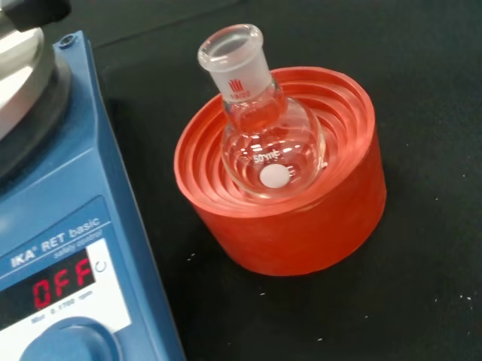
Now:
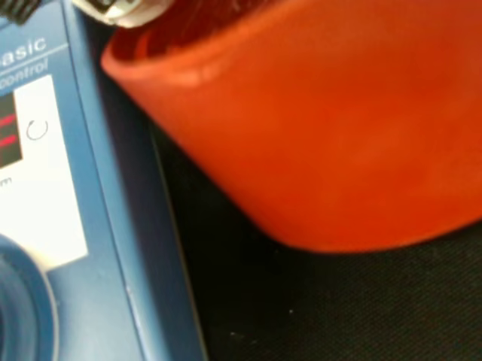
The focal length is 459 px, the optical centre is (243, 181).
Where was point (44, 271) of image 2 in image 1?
[112, 333]
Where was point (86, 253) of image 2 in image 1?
[130, 323]
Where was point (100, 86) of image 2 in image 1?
[128, 242]
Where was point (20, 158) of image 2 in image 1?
[94, 281]
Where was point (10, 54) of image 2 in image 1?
[80, 227]
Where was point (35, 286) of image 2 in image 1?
[110, 340]
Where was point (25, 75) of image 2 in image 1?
[91, 238]
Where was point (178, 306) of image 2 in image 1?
[172, 342]
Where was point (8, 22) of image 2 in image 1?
[77, 209]
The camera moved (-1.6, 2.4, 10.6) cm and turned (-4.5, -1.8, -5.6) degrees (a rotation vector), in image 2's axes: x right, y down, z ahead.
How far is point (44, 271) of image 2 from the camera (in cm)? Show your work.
Same point in image 1: (112, 333)
Lens distortion: small
With the camera's turn undone = (112, 333) rotated by (4.5, 1.8, 5.6) degrees = (118, 281)
Parallax in x = 118 - 44 = 74 px
Pixels from centre = 118 - 243 = -125 px
Depth = (focal length * move right - pixels from centre * move ahead) / parallax = (459 * (-1.6) - (-125) * 10.6) / 74 = (-734.4 - (-1325)) / 74 = 590.6 / 74 = 8.0 cm
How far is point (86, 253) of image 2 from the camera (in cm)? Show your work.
Same point in image 1: (130, 323)
Lens distortion: small
With the camera's turn undone = (130, 323) rotated by (4.5, 1.8, 5.6) degrees = (136, 273)
Parallax in x = 136 - 86 = 50 px
Pixels from centre = 136 - 243 = -107 px
Depth = (focal length * move right - pixels from centre * move ahead) / parallax = (459 * (-1.6) - (-107) * 10.6) / 50 = (-734.4 - (-1134.2)) / 50 = 399.8 / 50 = 8.0 cm
